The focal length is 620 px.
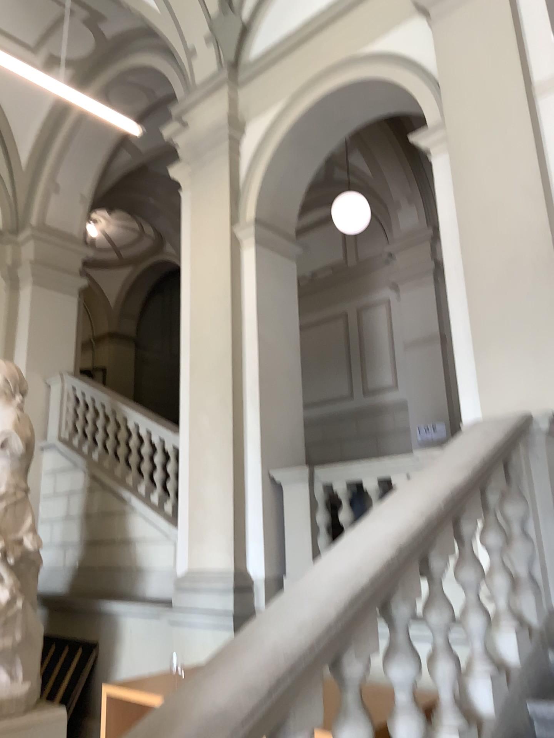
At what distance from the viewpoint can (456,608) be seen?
234 cm

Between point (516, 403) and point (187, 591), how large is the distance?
2889 millimetres

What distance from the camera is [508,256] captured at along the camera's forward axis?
3.65 meters

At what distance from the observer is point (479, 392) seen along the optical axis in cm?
370

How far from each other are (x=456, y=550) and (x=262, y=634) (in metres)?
1.09

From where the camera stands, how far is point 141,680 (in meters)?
3.21

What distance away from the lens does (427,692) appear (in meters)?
2.90

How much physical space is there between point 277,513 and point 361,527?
9.80ft

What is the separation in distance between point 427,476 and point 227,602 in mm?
2804

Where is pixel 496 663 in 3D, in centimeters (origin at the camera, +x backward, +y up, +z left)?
(-235, -115, -84)

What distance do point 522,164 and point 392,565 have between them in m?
2.74

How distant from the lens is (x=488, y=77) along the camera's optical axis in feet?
13.0

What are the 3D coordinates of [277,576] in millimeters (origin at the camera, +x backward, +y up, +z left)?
(-4793, -1676, -10)

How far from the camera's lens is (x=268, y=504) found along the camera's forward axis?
4922 mm

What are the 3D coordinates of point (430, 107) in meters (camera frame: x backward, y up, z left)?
(-4.39, 1.82, -1.10)

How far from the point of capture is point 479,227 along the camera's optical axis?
3.84 meters

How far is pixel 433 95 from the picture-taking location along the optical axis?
4.39 m
